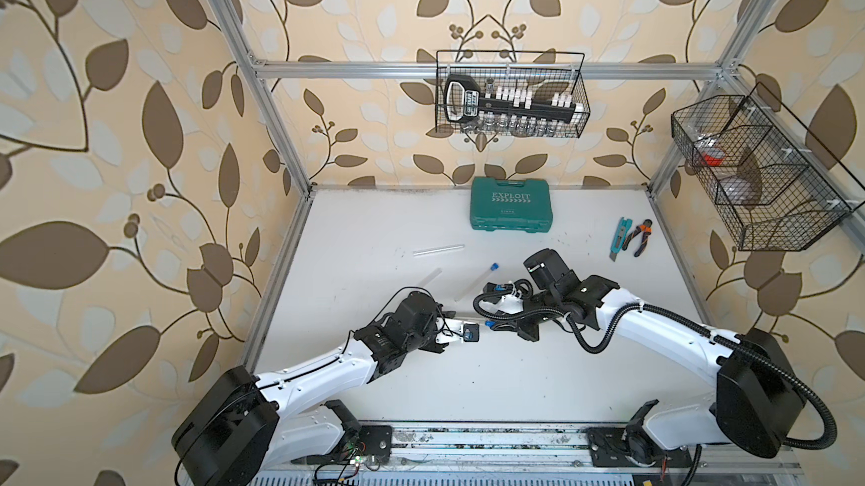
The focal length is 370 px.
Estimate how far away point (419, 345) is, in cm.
70.6
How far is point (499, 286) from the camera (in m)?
0.68
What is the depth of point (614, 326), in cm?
54.1
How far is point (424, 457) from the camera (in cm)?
74.1
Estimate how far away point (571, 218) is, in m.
1.13
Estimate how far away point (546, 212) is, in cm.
109.7
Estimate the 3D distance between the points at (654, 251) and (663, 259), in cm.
3.3
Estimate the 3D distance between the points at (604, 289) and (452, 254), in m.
0.53
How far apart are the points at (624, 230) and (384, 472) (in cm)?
89.0
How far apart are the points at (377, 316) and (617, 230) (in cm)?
77.8
